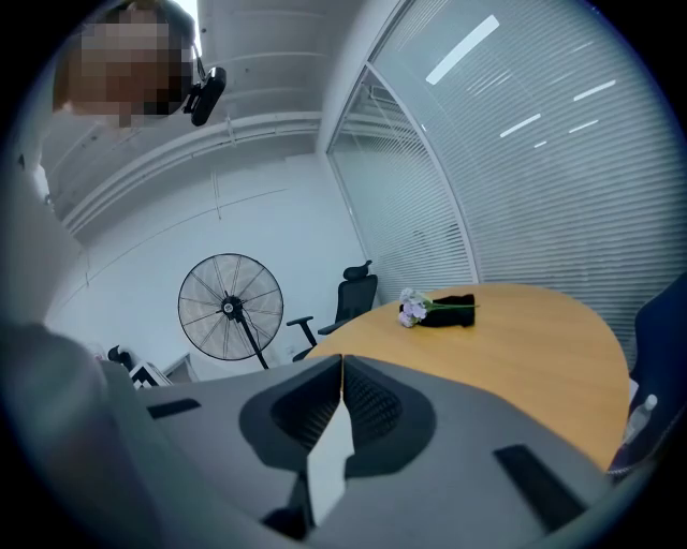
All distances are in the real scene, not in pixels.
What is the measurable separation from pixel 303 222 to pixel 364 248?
75.4 centimetres

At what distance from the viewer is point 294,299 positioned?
1.664 m

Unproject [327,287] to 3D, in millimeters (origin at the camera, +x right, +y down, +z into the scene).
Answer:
(-200, 167, 1769)

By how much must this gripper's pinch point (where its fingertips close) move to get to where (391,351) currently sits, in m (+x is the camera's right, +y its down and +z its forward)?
(0.153, 0.200, 0.373)

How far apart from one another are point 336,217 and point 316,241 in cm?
39.9

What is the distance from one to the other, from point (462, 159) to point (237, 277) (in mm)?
1545

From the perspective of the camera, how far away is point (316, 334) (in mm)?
1696

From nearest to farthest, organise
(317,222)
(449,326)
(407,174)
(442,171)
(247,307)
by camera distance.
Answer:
(449,326), (442,171), (407,174), (247,307), (317,222)

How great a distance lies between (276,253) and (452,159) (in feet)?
5.522

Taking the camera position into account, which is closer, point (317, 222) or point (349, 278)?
point (349, 278)

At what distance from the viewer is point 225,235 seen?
1490mm

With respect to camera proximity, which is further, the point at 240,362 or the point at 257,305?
the point at 240,362

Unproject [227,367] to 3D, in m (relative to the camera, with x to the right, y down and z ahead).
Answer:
(-1.307, 1.040, 1.378)

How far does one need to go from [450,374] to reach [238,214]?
2102 millimetres

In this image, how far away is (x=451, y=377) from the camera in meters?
0.284

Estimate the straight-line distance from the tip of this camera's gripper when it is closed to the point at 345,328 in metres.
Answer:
0.730

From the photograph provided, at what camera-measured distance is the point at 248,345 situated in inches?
42.59

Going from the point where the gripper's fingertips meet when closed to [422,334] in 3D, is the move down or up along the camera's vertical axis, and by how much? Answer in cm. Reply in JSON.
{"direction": "down", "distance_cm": 16.0}

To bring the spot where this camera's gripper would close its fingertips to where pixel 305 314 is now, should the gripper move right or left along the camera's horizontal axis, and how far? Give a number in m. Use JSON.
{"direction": "left", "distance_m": 0.433}

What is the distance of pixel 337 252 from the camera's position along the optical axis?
1828 millimetres

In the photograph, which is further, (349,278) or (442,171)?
(349,278)

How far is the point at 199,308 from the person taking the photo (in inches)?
34.56

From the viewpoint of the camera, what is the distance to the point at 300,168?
1809 millimetres

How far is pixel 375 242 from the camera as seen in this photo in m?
1.515

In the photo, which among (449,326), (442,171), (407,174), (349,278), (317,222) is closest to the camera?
(449,326)

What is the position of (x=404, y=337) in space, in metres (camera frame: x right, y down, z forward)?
(0.208, 0.230, 0.533)

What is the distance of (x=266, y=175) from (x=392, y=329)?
2.125m
